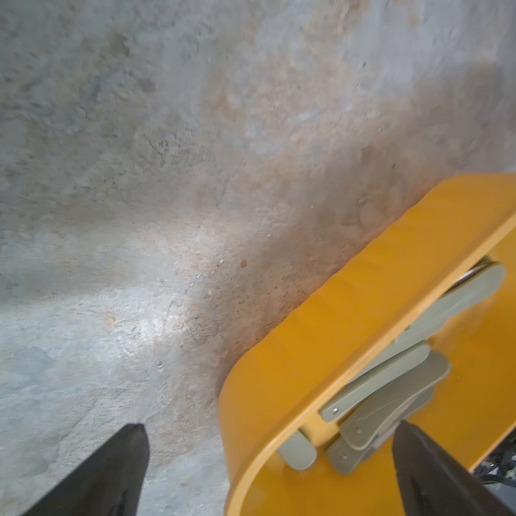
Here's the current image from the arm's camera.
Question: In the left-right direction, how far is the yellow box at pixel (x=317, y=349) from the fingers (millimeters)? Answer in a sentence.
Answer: The lateral offset of the yellow box at pixel (x=317, y=349) from the gripper fingertips is 21 mm right.

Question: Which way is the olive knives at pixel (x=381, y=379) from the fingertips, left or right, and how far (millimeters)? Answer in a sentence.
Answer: The lateral offset of the olive knives at pixel (x=381, y=379) from the gripper fingertips is 76 mm right.

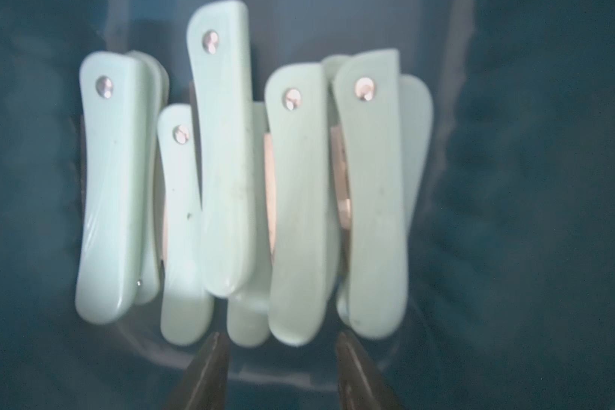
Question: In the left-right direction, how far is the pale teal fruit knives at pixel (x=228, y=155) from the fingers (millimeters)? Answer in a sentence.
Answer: The lateral offset of the pale teal fruit knives at pixel (x=228, y=155) from the gripper fingertips is 20 mm left.

